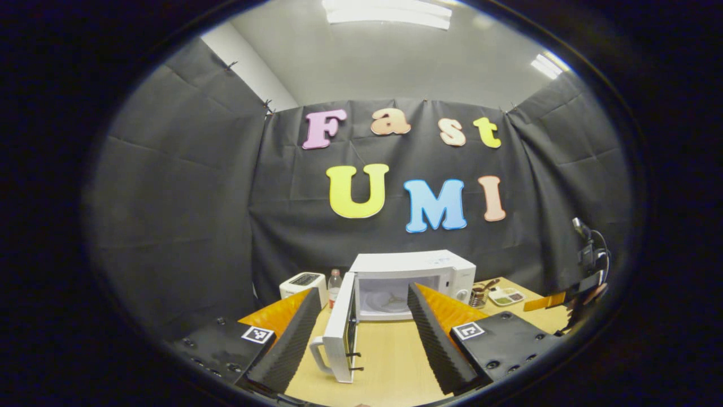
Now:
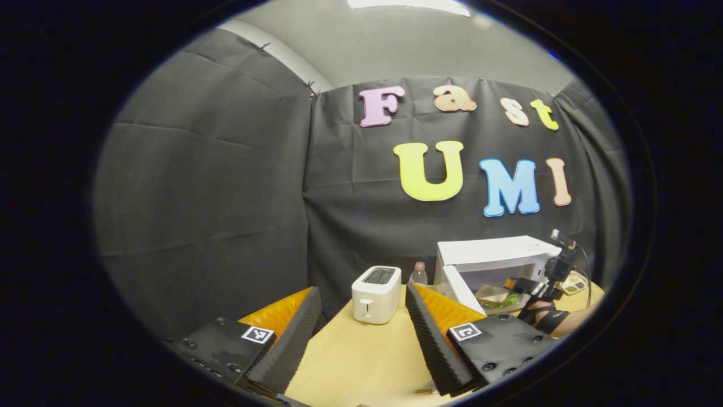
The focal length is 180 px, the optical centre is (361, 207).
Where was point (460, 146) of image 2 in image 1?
[385, 168]
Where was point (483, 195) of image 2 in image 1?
[406, 213]
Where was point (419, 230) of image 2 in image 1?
[345, 243]
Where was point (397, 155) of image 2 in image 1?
[329, 176]
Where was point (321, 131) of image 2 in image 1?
[268, 152]
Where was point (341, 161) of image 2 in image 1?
[282, 180]
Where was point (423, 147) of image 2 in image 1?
[352, 169]
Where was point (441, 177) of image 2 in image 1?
[365, 197]
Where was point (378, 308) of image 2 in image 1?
hidden
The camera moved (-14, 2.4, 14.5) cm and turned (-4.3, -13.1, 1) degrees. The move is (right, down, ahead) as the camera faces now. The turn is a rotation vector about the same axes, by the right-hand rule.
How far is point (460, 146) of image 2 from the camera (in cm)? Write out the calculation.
Match in image 1: (385, 168)
Lens distortion: too large to triangulate
Estimated depth ≈ 77.3 cm
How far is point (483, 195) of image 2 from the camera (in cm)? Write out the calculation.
Match in image 1: (406, 213)
Lens distortion: too large to triangulate
Estimated depth ≈ 73.3 cm
